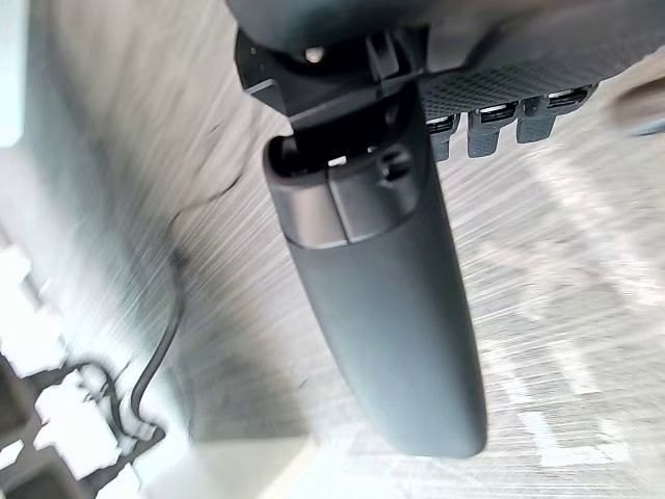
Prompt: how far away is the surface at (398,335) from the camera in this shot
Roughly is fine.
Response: It's about 6 cm away.

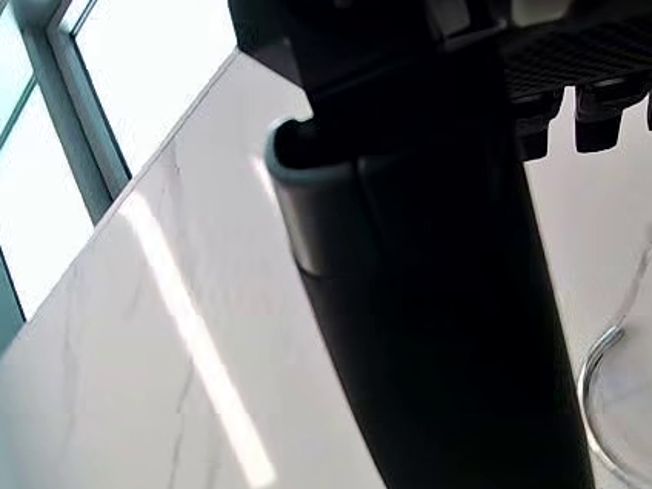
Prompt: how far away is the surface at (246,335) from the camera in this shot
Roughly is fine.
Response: It's about 77 cm away.

